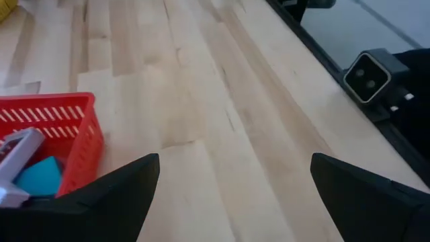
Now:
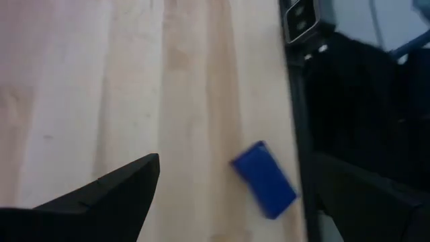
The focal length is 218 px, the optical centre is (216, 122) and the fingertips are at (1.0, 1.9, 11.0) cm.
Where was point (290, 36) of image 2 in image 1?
[360, 96]
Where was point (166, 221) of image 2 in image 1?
out of view
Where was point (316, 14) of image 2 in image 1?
[383, 70]
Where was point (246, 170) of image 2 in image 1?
out of view
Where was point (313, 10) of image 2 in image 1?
[378, 67]
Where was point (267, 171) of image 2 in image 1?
out of view
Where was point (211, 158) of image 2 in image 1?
out of view
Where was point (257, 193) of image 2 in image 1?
out of view
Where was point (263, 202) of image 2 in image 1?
out of view
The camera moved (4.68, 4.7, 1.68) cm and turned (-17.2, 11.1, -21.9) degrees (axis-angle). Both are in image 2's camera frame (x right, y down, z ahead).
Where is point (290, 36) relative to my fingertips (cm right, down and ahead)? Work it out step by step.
Match in image 1: (360, 96)
Lens distortion: small
Corrected for the turn = (360, 96) rotated by (17.2, -11.1, 21.9) degrees = (322, 80)
Shift in y = 80 − 36 = 44 px
Pixels from centre = 80 − 122 = -42 px
Depth = (focal length × move down − pixels from centre × move ahead) ÷ shift = (218 × 4.7 − (-42) × 1.68) ÷ 44 = (1024.6 − (-70.56)) ÷ 44 = 1095.16 ÷ 44 = 24.9 cm
Right of the camera = (x − centre x) × depth ÷ focal length = (290 − 216) × 24.9 ÷ 218 = 8.5 cm
Down from the camera = (y − centre y) × depth ÷ focal length = (36 − 122) × 24.9 ÷ 218 = -9.8 cm
From the fingertips = (right, down, depth) − fingertips = (8.5, -9.8, 24.9) − (1.0, 1.9, 11.0) = (7.5, -11.7, 13.9) cm
Between the fingers? no
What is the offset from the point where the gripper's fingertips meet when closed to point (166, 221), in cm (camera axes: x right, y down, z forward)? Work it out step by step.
Match in image 1: out of view, so can't triangulate
Depth by eye ≈ 16.9 cm
Right of the camera = (x − centre x) × depth ÷ focal length = (166 − 216) × 16.9 ÷ 218 = -3.9 cm
Down from the camera = (y − centre y) × depth ÷ focal length = (221 − 122) × 16.9 ÷ 218 = 7.7 cm
From the fingertips = (right, down, depth) − fingertips = (-3.9, 7.7, 16.9) − (1.0, 1.9, 11.0) = (-4.9, 5.8, 5.9) cm
Between the fingers? no
